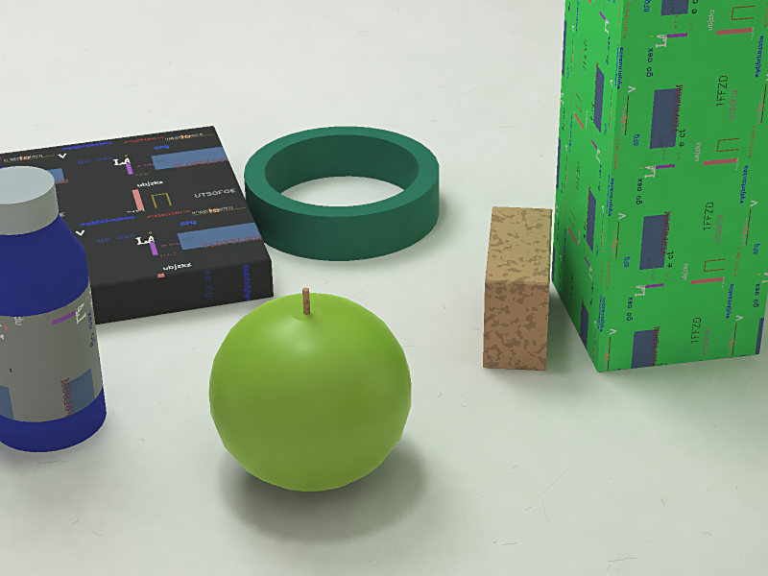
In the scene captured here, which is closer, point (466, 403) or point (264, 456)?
point (264, 456)

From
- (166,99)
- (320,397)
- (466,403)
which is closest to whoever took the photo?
(320,397)

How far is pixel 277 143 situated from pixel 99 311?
15.0 centimetres

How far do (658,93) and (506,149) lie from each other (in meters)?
0.246

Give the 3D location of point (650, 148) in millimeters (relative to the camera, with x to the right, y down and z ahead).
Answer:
(103, -54, 612)

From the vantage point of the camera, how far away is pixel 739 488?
59.9 centimetres

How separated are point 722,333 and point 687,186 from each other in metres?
0.076

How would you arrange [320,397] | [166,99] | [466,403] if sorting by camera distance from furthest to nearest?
[166,99], [466,403], [320,397]

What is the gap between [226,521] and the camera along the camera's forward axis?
58.7 centimetres

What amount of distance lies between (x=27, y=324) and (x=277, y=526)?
0.397 feet

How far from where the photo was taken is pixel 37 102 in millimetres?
901

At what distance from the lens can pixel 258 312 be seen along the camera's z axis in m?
0.586

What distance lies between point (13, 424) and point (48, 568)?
0.075 meters

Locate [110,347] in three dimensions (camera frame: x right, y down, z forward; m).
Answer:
(-0.119, 0.026, 0.687)

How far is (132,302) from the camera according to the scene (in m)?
0.700

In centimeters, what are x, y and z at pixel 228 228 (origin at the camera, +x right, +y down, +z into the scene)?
(-7.2, -2.7, 73.2)

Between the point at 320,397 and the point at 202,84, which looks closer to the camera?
the point at 320,397

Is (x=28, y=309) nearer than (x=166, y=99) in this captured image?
Yes

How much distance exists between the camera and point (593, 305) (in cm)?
66.0

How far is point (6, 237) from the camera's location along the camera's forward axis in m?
0.582

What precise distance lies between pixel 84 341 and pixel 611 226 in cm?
21.2

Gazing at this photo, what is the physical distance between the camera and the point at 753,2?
0.586 m

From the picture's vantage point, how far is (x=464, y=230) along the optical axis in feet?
2.523
